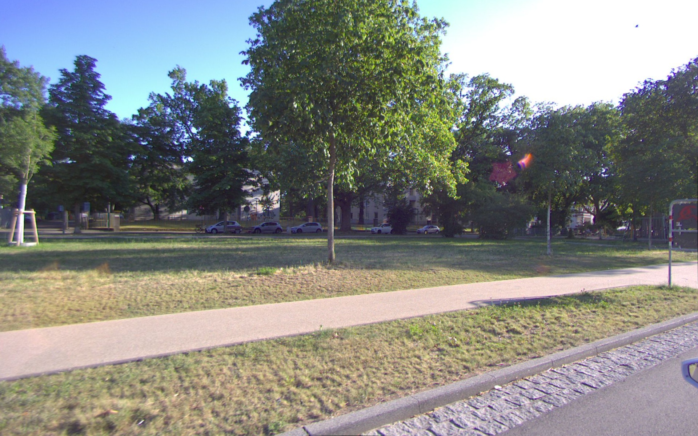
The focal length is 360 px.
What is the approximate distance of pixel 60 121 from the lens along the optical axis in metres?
23.7

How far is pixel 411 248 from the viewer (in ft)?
50.5

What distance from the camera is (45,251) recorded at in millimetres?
11340

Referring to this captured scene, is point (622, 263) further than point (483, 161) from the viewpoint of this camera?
No

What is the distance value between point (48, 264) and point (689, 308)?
545 inches

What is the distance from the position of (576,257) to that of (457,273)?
23.2ft

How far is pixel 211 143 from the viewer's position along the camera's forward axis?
2998 centimetres

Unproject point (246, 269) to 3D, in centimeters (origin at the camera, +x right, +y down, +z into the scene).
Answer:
(-242, 108, 822)

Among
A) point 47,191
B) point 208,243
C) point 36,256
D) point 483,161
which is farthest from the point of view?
point 483,161

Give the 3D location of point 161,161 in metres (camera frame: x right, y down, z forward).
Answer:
(-25.06, -7.53, 47.11)

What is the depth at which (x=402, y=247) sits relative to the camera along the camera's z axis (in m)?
15.7

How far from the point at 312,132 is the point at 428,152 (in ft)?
73.5

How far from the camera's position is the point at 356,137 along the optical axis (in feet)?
30.0

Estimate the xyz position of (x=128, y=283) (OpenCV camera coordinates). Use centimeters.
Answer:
(-398, 107, 638)

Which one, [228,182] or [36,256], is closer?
[36,256]

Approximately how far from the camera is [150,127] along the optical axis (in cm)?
4728

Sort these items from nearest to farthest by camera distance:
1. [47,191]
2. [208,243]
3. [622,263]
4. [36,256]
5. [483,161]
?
1. [36,256]
2. [622,263]
3. [208,243]
4. [47,191]
5. [483,161]

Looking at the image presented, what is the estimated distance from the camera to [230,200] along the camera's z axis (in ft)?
101

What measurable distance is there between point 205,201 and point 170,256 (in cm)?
1994

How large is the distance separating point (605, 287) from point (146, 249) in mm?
14146

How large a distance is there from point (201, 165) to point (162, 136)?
75.1 ft

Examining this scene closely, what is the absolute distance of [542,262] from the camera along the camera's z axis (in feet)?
40.0

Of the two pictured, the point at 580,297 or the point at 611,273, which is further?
the point at 611,273
